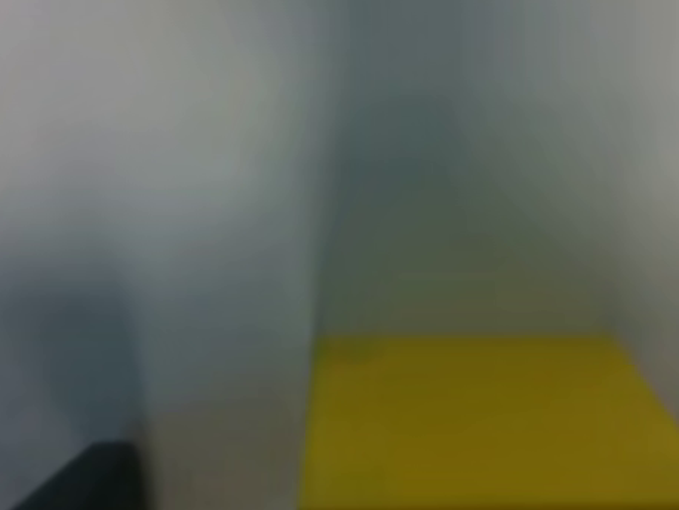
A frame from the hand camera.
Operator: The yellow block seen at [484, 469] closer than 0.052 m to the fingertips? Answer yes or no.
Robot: yes
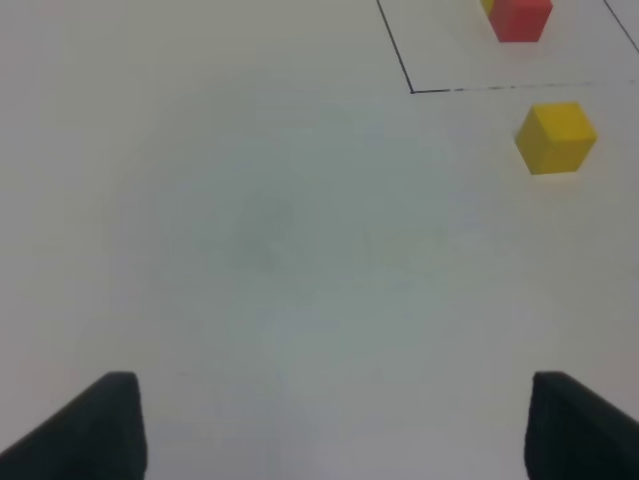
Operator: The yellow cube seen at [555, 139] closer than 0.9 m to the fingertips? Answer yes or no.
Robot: yes
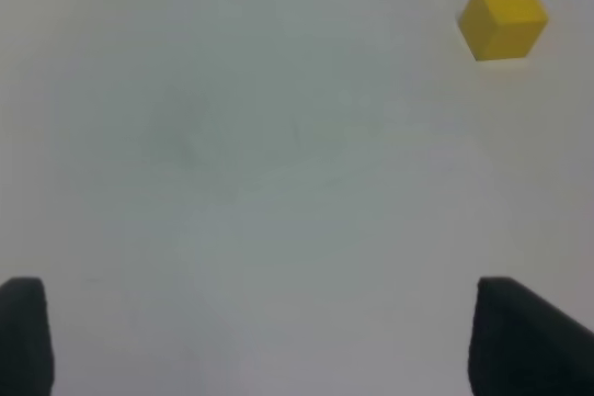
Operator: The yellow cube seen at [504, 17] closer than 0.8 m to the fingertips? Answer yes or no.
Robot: yes
